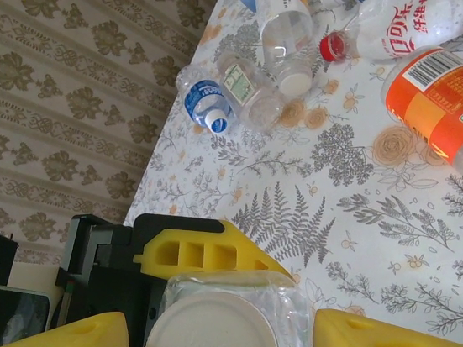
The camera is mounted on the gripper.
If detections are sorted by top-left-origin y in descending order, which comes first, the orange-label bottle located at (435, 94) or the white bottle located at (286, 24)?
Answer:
The orange-label bottle.
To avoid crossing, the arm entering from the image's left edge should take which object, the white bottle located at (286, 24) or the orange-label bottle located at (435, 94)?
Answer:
The white bottle.
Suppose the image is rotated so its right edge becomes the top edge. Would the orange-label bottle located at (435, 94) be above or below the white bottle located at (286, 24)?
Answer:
Above.
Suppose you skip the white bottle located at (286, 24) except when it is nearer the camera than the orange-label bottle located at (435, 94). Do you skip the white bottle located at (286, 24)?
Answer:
Yes.
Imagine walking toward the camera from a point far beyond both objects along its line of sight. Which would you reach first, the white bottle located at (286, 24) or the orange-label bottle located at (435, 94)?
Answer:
The white bottle.
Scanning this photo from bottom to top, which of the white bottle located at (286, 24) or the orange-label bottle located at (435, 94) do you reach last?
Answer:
The white bottle.
